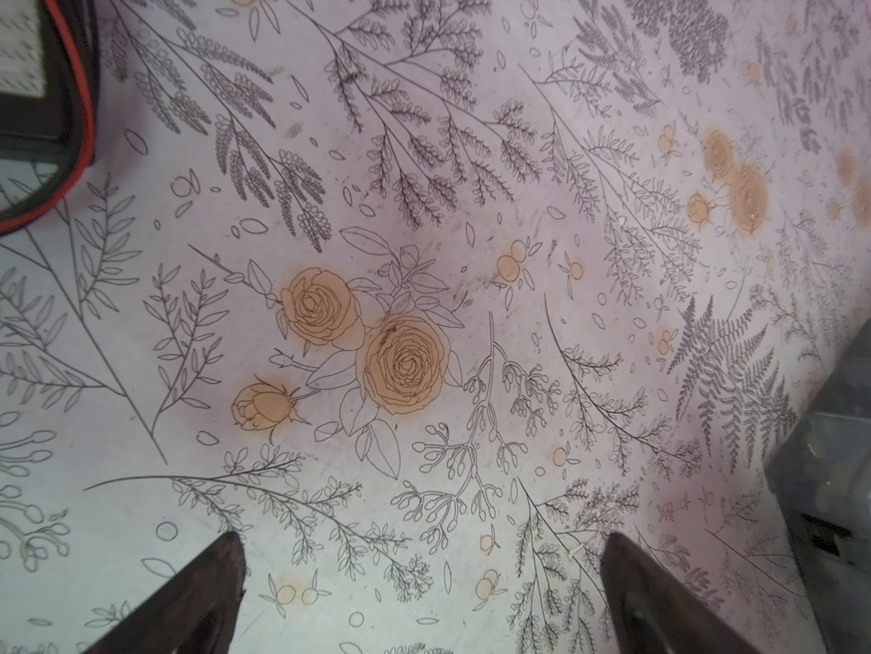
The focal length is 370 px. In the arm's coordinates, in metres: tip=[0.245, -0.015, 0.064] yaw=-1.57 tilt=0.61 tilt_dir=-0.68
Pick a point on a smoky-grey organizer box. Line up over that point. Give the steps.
Smoky-grey organizer box: pixel (848, 512)
Spot straight below the gripper: (362, 476)
Gap right in the picture: about 0.295 m
Gap up in the picture: about -0.048 m
Picture right, in the arm's axes = (cos(yaw), sin(yaw)) = (cos(-1.57), sin(-1.57)) = (0.001, -1.000)
Picture up, in the arm's axes = (-sin(yaw), cos(yaw)) = (1.000, 0.001)
Move = gap right * picture right + gap up * picture up = 0.295 * (0.001, -1.000) + (-0.048) * (1.000, 0.001) = (-0.048, -0.295) m
Target = tip + move = (0.245, -0.015) + (-0.048, -0.295) = (0.197, -0.310) m
Length of the move = sqrt((-0.048)^2 + (-0.295)^2) = 0.299 m
Lined up before moving (within 0.02 m)? 0.299 >= 0.02, so no
